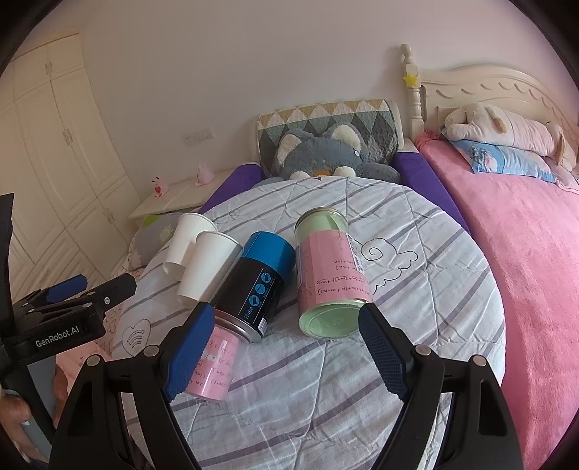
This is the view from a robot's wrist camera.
In a mirrored copy of this image, which would be further left, the pink label at [330, 271] or the white paper cup at [191, 224]?
the pink label

Imagine looking back at the camera from the far side of the scene. Would the white paper cup at [191, 224] be on your right or left compared to the pink label at [330, 271]?
right

If this photo were rotated 180 degrees, which would then sit nearer the top edge, the white paper cup at [191, 224] or the blue-capped black can at [246, 299]?
the blue-capped black can

If this photo were flipped upside down, would the white paper cup at [191, 224] appear below the blue-capped black can at [246, 299]?
yes

Is it true that the blue-capped black can at [246, 299] is closer to the camera than the white paper cup at [191, 224]?
yes

